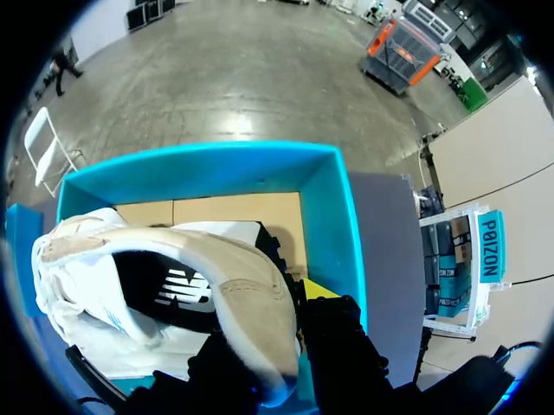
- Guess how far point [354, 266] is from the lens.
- Around 16.1 centimeters.
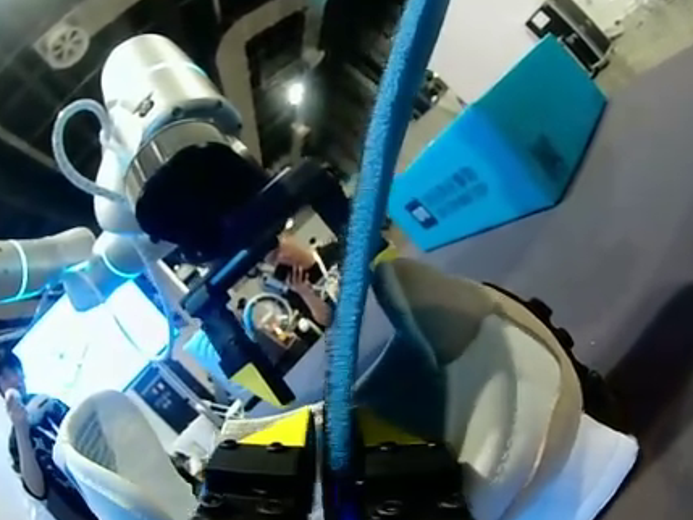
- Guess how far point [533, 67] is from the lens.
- Around 34.5 centimeters.
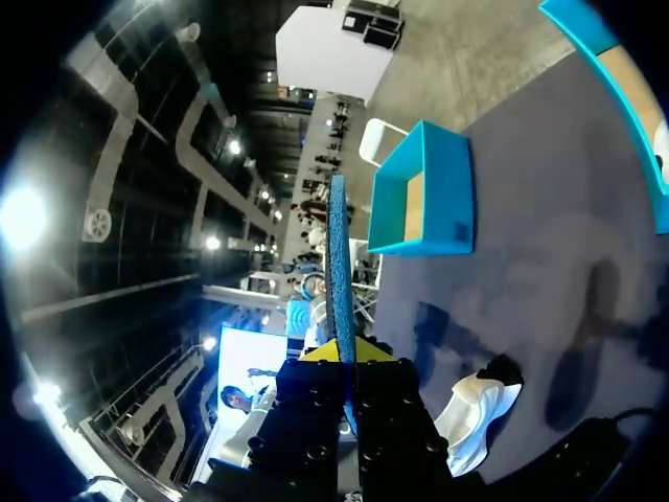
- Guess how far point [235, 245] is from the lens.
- Around 704.6 centimeters.
